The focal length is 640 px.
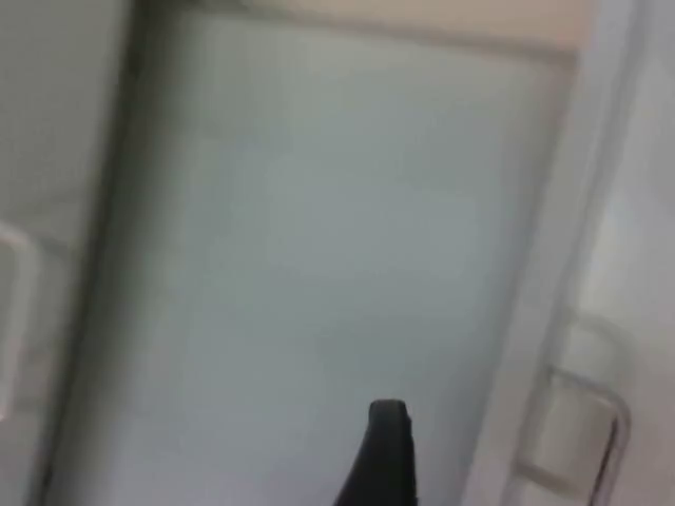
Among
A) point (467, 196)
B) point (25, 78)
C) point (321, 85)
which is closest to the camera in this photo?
point (25, 78)

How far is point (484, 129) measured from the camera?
281mm

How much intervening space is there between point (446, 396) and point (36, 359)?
173 mm

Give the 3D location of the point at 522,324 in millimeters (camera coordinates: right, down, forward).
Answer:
(73, 24, 260)

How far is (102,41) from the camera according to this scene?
26.8 centimetres

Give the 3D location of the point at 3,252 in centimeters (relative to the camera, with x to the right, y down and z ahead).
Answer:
(-13.0, -0.5, 25.1)

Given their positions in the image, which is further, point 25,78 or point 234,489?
point 234,489

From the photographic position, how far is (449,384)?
28.2 centimetres

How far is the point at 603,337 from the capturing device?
25.1 centimetres

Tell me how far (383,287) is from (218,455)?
0.13m

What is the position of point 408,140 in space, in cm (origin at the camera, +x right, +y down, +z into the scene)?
(3.1, -5.7, 30.0)

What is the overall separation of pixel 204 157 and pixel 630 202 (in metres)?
0.20

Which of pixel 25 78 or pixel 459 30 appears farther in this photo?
pixel 459 30

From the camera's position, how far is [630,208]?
249 mm

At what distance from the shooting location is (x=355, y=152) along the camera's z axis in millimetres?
315

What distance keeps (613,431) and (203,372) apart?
202mm

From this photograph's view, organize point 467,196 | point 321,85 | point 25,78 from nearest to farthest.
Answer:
point 25,78
point 467,196
point 321,85

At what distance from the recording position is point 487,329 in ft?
0.90

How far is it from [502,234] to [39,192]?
0.623 feet

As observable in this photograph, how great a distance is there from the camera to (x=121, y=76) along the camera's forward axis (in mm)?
298

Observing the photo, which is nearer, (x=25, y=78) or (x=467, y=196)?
(x=25, y=78)

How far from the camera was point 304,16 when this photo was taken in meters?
0.33
